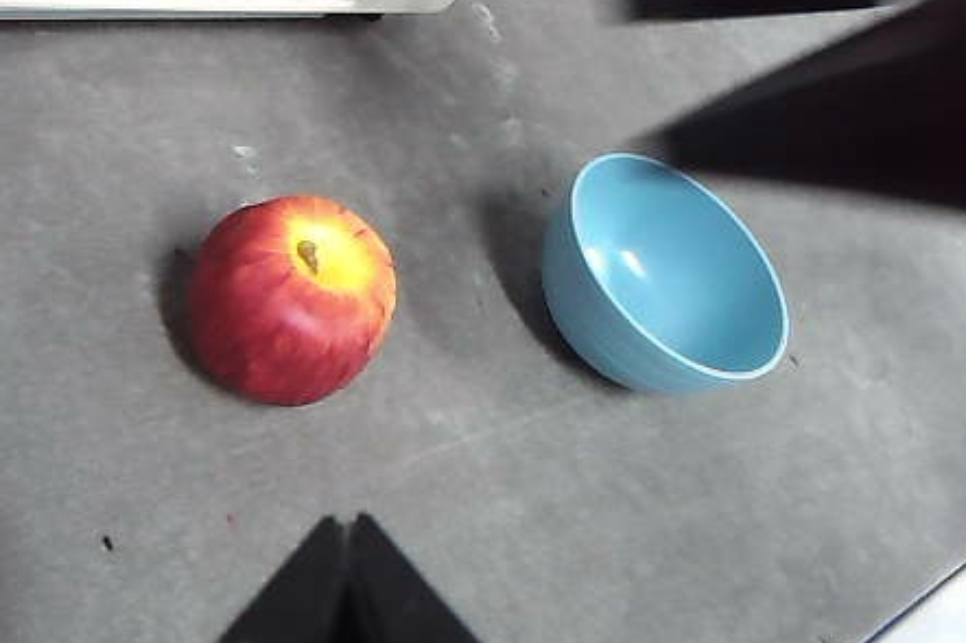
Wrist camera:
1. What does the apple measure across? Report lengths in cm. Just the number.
7.6
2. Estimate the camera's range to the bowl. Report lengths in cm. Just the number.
50.6
